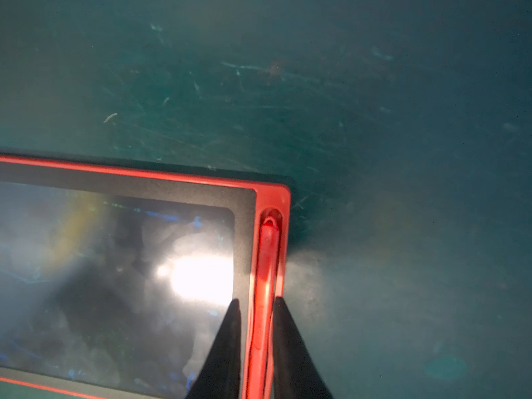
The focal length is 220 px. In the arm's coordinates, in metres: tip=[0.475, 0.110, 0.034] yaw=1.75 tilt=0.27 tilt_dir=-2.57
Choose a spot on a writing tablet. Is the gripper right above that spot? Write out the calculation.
Writing tablet: at (93, 265)
Spot straight below the gripper: (264, 301)
Offset right in the picture ≈ -0.096 m
Offset up in the picture ≈ 0.004 m
Picture right, in the arm's axes = (cos(yaw), sin(yaw)) = (cos(1.75), sin(1.75)) = (-0.178, 0.984)
Picture up, in the arm's axes = (-sin(yaw), cos(yaw)) = (-0.984, -0.178)
Move = offset right × picture right + offset up × picture up = -0.096 × (-0.178, 0.984) + 0.004 × (-0.984, -0.178) = (0.013, -0.095) m
Target = tip + move = (0.475, 0.110) + (0.013, -0.095) = (0.488, 0.015) m
Length of the move = √(0.013² + (-0.095)²) = 0.096 m
Lined up (within 0.02 m)? 0.096 ≥ 0.02, so no
